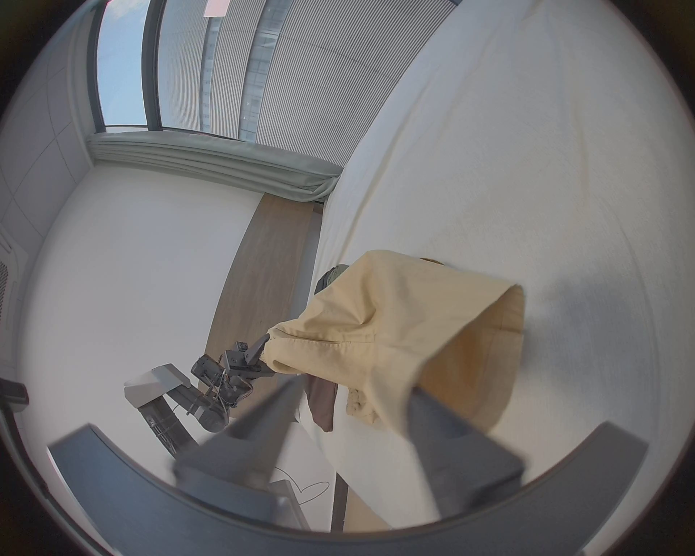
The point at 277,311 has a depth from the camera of 98.4 centimetres.
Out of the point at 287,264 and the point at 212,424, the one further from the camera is the point at 287,264.
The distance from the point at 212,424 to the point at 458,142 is 72.5 centimetres.
